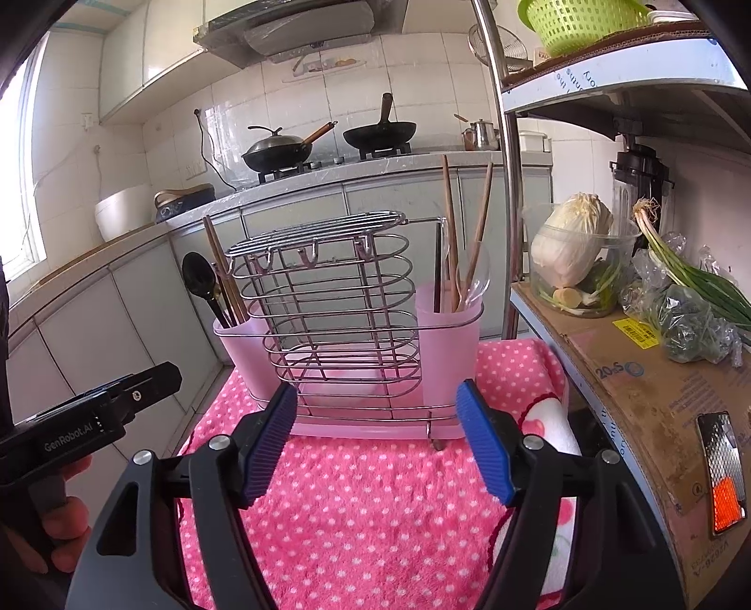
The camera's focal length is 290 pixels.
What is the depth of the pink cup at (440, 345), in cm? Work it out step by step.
Physical size ≈ 5.2 cm
Edges: (419, 345), (478, 345)
Apparent size = 478 - 419 = 59 px
Distance from the camera = focal length * physical size / apparent size = 290 * 5.2 / 59 = 25.6 cm
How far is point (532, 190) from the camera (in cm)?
88.4
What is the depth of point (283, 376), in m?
0.320
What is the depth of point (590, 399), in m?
0.293
